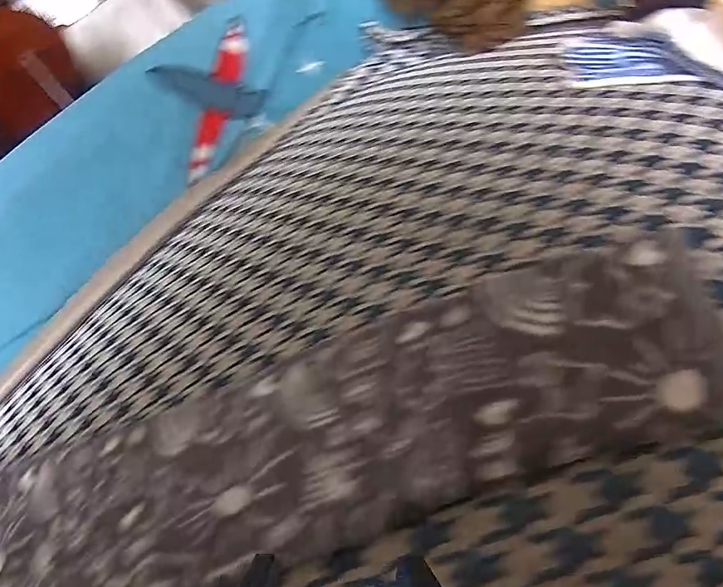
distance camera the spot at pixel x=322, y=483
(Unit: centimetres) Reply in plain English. The distance from the camera to the spot at pixel x=322, y=483 is 22.3 centimetres.
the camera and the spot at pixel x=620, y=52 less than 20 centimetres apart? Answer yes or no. No
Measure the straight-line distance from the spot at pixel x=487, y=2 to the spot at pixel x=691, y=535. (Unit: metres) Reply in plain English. A straight line from the spot at pixel x=487, y=2 to the spot at pixel x=691, y=535 would be 0.490 metres long.
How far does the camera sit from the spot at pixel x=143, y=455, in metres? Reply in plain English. From the lens, the spot at pixel x=143, y=455 is about 0.302 metres away.
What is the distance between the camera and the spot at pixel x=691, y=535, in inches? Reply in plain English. The camera is separated from the spot at pixel x=691, y=535 by 6.1 inches.
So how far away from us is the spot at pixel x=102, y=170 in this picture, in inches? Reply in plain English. In this image, the depth of the spot at pixel x=102, y=170 is roughly 21.9 inches.
